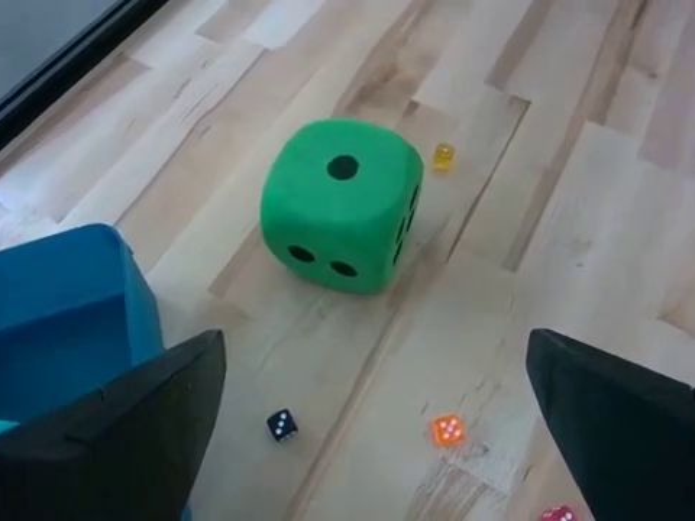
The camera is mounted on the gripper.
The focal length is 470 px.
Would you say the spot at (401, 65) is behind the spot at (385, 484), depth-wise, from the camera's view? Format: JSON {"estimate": true}
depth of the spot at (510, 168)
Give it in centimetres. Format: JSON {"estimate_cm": 35.4}
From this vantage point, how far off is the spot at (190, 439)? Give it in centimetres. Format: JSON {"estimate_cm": 8.6}
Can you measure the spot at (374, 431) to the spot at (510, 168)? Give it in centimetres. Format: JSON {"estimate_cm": 21.6}
